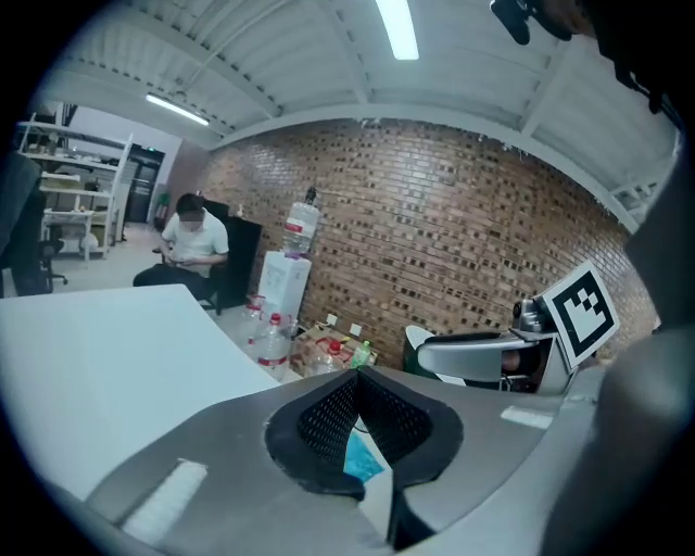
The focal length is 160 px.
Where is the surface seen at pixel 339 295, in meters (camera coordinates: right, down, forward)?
(-0.107, 0.136, 1.456)

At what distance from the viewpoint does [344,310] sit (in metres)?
1.45

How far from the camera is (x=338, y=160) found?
54.69 inches

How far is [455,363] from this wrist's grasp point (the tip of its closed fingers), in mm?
101

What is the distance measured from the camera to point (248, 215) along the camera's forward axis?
1.85m

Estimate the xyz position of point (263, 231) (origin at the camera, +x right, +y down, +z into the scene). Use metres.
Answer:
(-1.036, -0.578, 1.757)

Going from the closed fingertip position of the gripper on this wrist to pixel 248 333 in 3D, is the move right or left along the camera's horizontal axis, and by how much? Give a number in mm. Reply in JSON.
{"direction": "left", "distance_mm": 741}

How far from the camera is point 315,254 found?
151.9 centimetres

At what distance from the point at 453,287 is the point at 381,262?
591 mm

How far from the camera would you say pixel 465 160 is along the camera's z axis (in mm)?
1007

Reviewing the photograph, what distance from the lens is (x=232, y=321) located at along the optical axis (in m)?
1.48

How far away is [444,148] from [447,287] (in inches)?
46.47

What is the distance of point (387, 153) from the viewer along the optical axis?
1.23 meters

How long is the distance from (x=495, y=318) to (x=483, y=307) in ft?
0.47

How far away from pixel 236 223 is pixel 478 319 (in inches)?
92.81

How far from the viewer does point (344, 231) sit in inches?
55.29

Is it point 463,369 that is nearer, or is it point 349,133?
point 463,369

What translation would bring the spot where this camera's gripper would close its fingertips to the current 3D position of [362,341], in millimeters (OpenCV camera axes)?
(88, 486, 1292)

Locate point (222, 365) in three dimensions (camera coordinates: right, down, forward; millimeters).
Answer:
(-257, 169, 255)

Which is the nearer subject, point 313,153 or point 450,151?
point 450,151

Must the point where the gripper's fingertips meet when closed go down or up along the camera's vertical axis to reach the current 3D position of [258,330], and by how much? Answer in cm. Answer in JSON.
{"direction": "down", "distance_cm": 26.5}

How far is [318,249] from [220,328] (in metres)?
1.23

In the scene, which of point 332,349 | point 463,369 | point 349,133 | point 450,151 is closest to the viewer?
point 463,369

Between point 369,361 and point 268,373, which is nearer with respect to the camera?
point 268,373

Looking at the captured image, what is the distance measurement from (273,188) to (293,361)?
186.8cm

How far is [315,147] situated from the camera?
4.832 ft

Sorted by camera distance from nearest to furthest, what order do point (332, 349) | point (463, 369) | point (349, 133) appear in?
point (463, 369), point (332, 349), point (349, 133)
